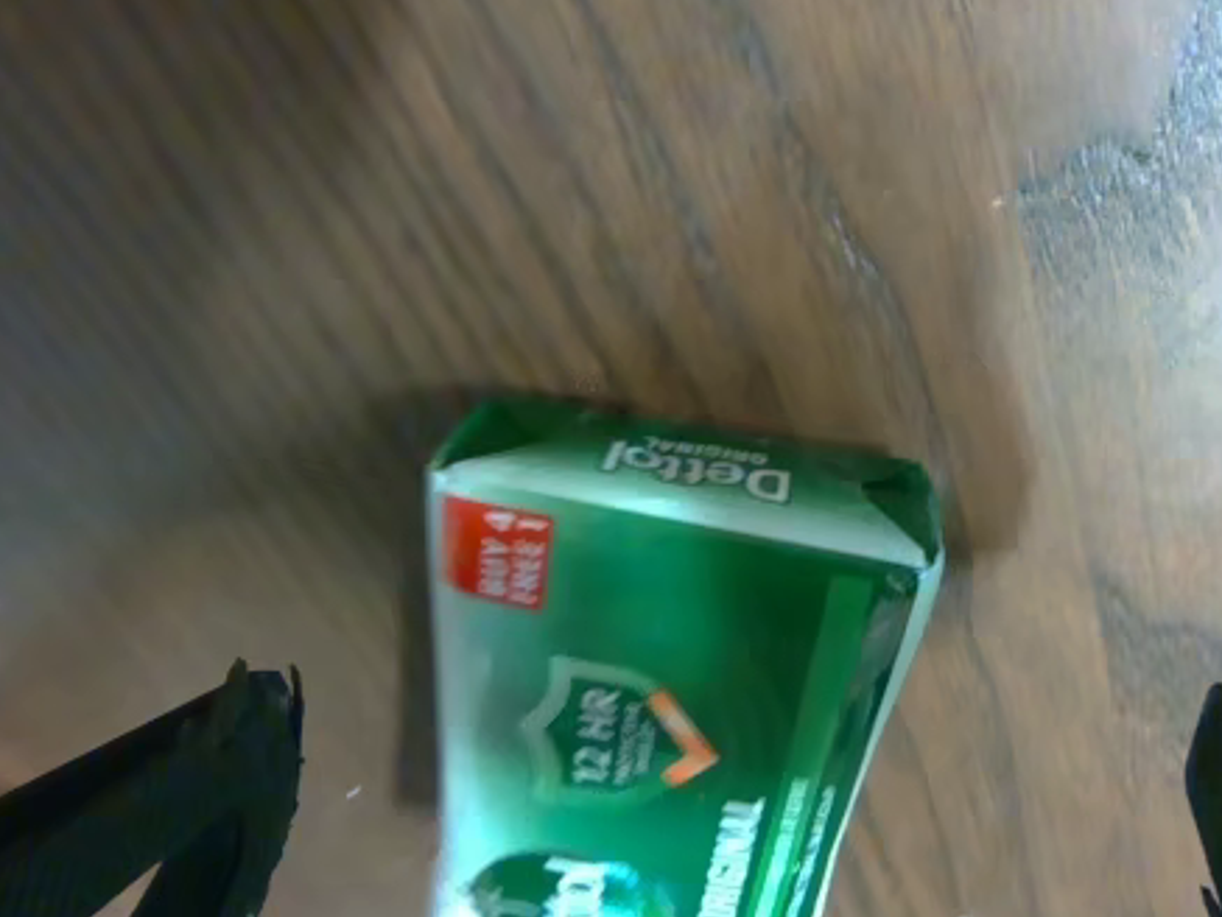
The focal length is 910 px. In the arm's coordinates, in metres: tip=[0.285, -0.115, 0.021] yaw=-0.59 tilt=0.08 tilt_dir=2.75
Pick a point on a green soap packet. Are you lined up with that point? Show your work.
Green soap packet: pixel (689, 568)
Going straight down, the gripper lands at: (743, 713)
Offset right in the picture ≈ -0.006 m
Offset up in the picture ≈ 0.018 m
Picture right, in the arm's axes = (cos(yaw), sin(yaw)) = (cos(-0.59), sin(-0.59)) = (0.831, -0.556)
Picture up, in the arm's axes = (-sin(yaw), cos(yaw)) = (0.556, 0.831)
Move = offset right × picture right + offset up × picture up = -0.006 × (0.831, -0.556) + 0.018 × (0.556, 0.831) = (0.005, 0.018) m
New position = tip + move = (0.285, -0.115) + (0.005, 0.018) = (0.290, -0.097) m
Length of the move = √(0.005² + 0.018²) = 0.019 m
Lined up (within 0.02 m)? 0.019 < 0.02, so yes
